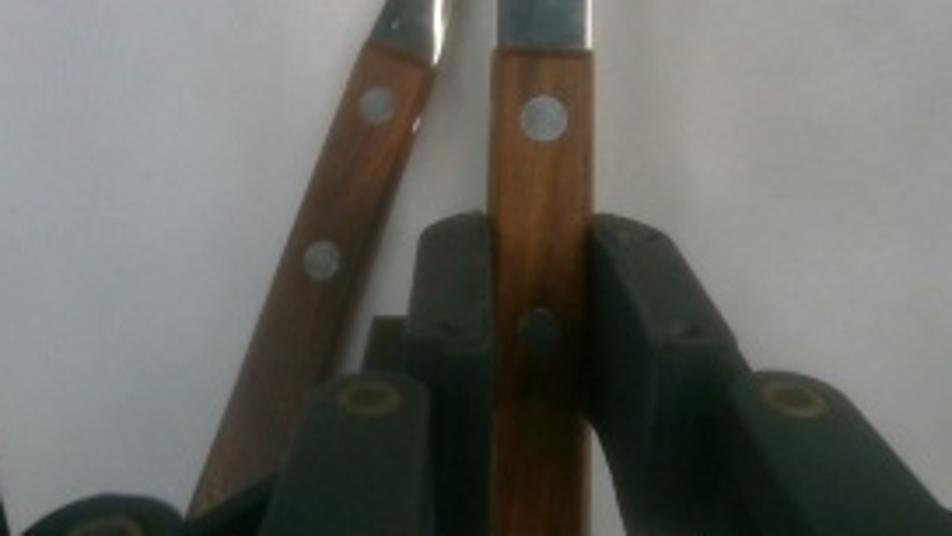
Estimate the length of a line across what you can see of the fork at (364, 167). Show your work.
Physical size: about 1.3 cm
Endpoints: (323, 152), (395, 178)
Size in the image = sqrt((395 - 323)^2 + (178 - 152)^2) = 77 px
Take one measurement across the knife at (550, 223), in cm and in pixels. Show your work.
Physical size: about 1.1 cm
Endpoints: (490, 223), (585, 224)
Size in the image = sqrt((585 - 490)^2 + (224 - 223)^2) = 95 px
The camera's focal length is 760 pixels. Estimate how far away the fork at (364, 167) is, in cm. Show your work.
Distance = focal length * physical size / size in the image = 760 * 1.3 / 77 = 12.8 cm
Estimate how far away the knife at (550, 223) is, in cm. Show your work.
Distance = focal length * physical size / size in the image = 760 * 1.1 / 95 = 8.8 cm
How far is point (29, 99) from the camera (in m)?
0.14
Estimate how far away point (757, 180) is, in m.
0.13
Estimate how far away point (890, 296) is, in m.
0.13
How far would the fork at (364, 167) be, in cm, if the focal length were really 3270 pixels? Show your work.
Distance = focal length * physical size / size in the image = 3270 * 1.3 / 77 = 55.2 cm
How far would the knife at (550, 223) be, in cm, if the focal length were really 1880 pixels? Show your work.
Distance = focal length * physical size / size in the image = 1880 * 1.1 / 95 = 21.8 cm
